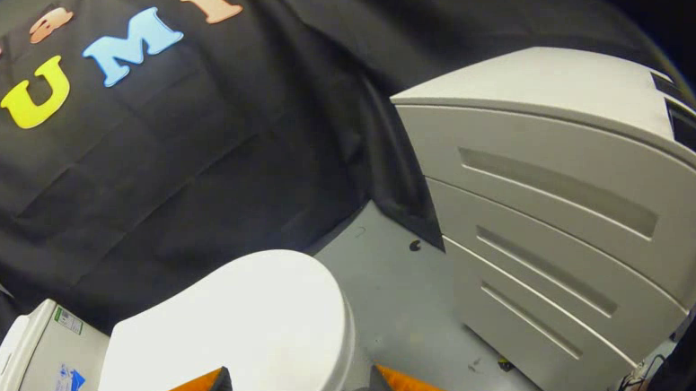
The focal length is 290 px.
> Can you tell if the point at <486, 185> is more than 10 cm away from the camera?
yes
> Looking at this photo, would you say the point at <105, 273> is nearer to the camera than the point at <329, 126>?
yes
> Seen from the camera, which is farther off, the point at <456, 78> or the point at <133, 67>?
the point at <133, 67>
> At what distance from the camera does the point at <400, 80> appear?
97.8 cm
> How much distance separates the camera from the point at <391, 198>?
134.0 cm
